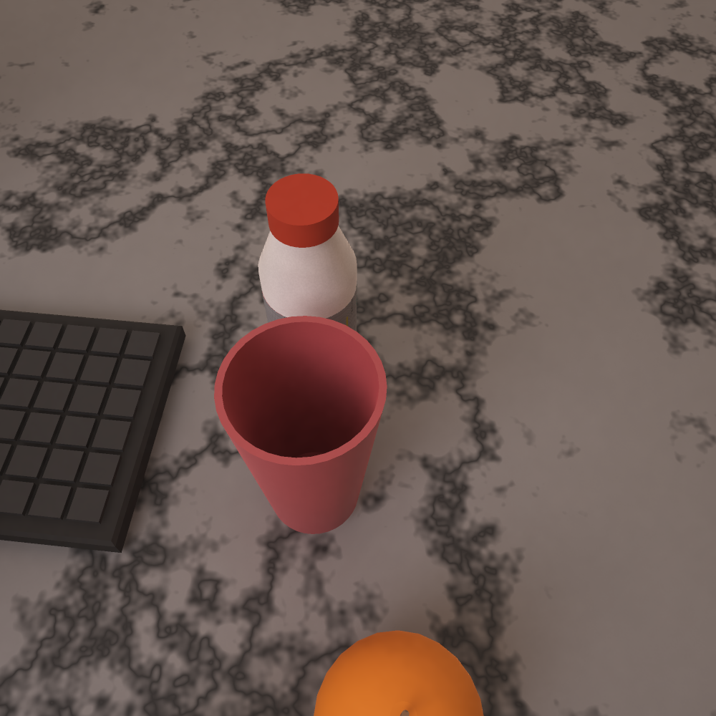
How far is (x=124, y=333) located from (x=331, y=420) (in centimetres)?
13.8

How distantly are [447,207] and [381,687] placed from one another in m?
0.314

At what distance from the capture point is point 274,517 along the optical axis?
1.099 feet

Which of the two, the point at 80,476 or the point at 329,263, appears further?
the point at 80,476

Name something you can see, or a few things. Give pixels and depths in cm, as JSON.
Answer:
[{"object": "cup", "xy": [303, 414], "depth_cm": 32.1}]

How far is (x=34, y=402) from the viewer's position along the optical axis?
35.4 centimetres

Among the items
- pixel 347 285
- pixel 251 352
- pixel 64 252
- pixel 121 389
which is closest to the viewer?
pixel 251 352

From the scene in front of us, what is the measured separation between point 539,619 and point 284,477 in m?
0.150

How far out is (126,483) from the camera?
0.330 metres

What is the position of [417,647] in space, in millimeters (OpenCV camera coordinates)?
(23, 112, 254)

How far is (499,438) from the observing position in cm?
36.0

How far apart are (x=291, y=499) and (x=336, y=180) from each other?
10.55 inches

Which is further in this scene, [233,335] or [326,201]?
[233,335]

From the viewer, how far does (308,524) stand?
0.312m

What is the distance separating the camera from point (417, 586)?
31.7 cm

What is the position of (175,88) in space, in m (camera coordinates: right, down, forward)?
(-0.145, -0.214, 0.523)

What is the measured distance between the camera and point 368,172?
0.473 meters

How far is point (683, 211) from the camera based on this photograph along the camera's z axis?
1.488 ft
